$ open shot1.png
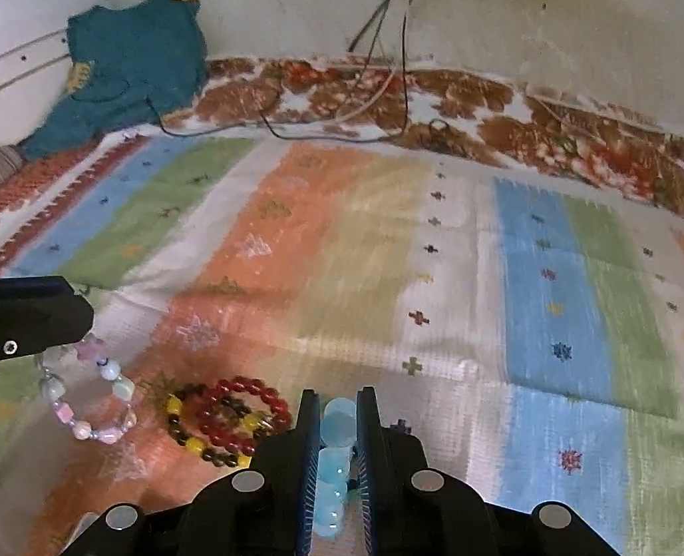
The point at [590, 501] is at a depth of 0.231 meters.
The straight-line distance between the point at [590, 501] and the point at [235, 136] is 0.709 meters.
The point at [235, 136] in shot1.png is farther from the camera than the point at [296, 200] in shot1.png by 0.159 meters.
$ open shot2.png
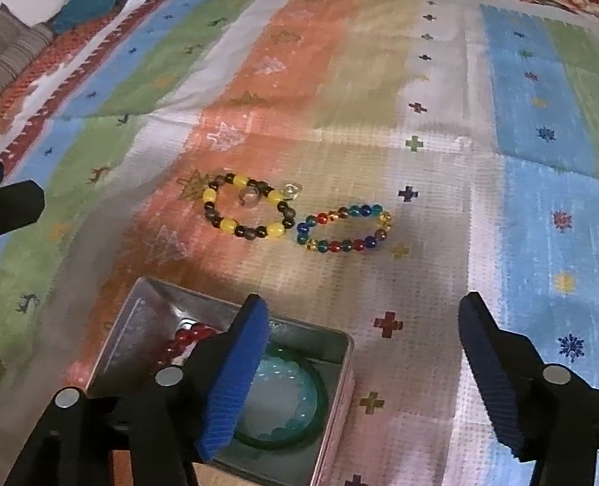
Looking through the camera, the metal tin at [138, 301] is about 0.225 meters away.
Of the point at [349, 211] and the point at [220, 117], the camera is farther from the point at [220, 117].
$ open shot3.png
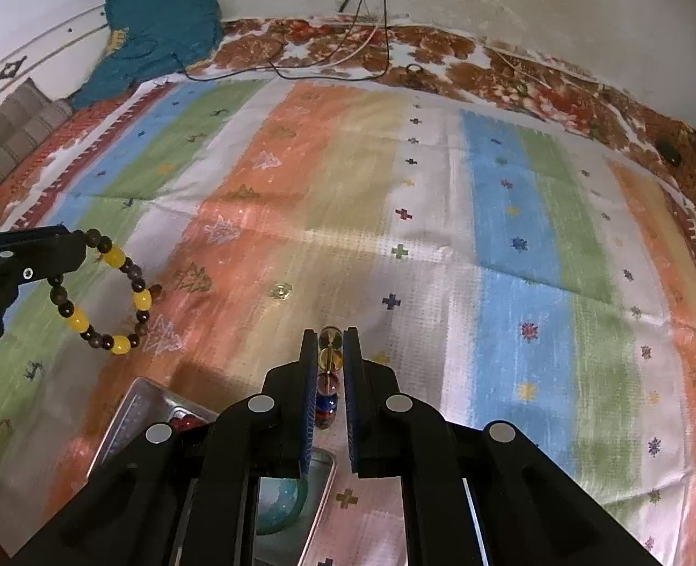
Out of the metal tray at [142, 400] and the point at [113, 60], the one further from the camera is the point at [113, 60].
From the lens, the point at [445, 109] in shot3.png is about 0.524 meters away.
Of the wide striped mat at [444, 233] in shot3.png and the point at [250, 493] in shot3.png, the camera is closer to the point at [250, 493] in shot3.png.
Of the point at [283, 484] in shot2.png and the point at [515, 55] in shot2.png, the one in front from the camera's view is the point at [283, 484] in shot2.png.
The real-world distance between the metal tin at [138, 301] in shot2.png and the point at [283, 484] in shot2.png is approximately 0.144 meters.
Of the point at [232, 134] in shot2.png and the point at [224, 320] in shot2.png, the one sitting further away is the point at [232, 134] in shot2.png.
